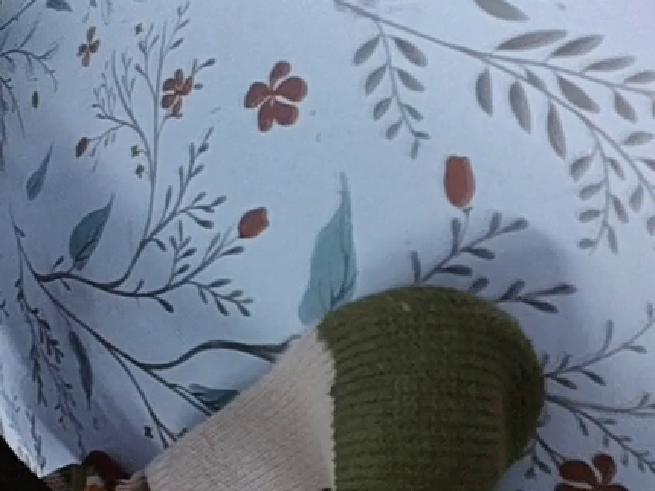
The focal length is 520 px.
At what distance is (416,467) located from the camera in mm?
72

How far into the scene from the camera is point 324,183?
0.11 m

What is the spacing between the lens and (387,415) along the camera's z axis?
0.08 metres

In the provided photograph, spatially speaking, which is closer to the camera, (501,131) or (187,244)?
(501,131)

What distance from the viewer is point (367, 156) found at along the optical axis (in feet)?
0.34

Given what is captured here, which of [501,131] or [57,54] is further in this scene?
[57,54]

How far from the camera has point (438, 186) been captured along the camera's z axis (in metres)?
0.10

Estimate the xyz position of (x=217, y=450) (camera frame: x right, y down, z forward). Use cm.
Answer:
(-2.6, 4.7, 11.3)

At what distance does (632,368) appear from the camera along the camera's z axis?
0.250 feet

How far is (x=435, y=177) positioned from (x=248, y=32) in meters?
0.06

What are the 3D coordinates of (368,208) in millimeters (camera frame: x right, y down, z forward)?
(8, -7, 103)

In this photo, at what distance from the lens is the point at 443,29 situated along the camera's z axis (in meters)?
0.09

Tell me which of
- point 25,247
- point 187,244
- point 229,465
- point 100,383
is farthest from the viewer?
point 25,247

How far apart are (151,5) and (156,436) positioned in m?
0.13

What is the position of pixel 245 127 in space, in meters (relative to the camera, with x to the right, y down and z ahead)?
(-0.020, -0.028, 0.121)

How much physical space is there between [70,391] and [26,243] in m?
0.06

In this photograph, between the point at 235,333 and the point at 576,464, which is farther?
the point at 235,333

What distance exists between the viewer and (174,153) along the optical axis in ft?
0.44

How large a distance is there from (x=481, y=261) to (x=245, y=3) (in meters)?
0.09

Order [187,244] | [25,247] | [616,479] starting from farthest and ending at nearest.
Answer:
[25,247]
[187,244]
[616,479]

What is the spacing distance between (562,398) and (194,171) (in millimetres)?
100

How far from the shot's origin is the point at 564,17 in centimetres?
8.1

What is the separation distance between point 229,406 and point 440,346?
0.06 metres
